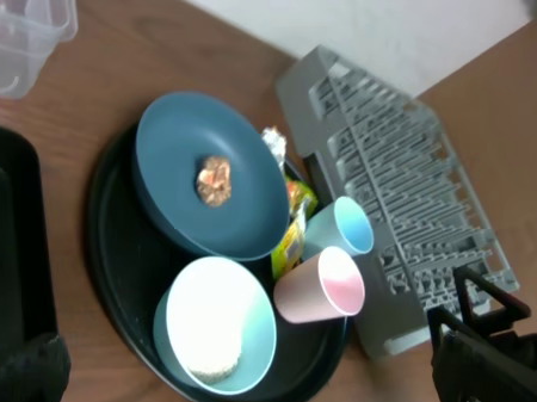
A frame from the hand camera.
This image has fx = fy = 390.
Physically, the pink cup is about 9.9 centimeters in length.
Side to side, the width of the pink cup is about 6.5 centimeters.
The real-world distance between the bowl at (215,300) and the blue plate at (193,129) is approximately 20.3 centimeters.
